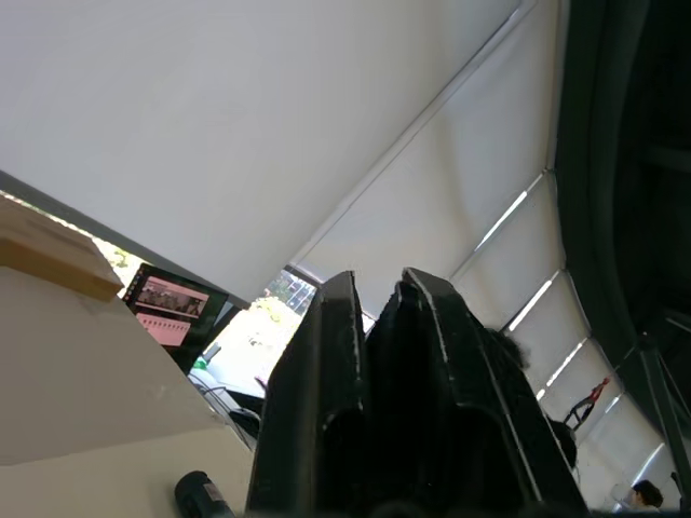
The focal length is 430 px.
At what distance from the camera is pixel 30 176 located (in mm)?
643

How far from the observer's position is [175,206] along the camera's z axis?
2.825ft

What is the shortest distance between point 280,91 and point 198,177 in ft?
0.790

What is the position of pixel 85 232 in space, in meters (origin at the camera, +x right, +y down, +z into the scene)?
(-0.461, -0.040, 0.757)

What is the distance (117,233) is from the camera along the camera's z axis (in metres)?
0.803

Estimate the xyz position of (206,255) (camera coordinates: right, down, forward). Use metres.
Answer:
(-0.317, 0.000, 0.983)

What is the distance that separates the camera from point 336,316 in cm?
7.3

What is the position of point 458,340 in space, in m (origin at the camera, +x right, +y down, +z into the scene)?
(0.018, 0.013, 0.066)

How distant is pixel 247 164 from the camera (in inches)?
36.18

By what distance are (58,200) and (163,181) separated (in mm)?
180

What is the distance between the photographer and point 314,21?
32.19 inches

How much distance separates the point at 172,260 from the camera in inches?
36.32

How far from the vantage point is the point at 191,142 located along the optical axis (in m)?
0.812

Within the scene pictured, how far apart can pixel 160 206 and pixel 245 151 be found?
0.206m

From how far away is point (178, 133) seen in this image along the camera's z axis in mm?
784
